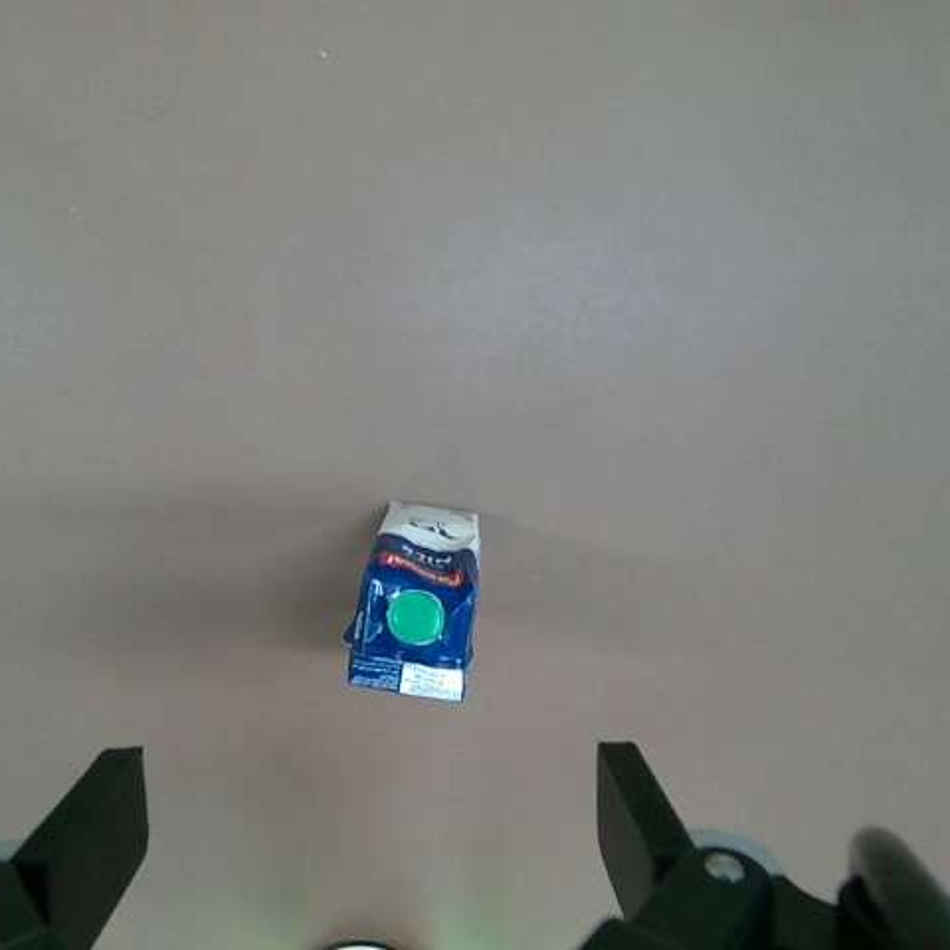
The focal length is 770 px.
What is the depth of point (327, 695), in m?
0.679
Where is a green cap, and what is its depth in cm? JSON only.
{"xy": [414, 614], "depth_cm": 45.3}
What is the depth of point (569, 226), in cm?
62.0
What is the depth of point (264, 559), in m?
0.663
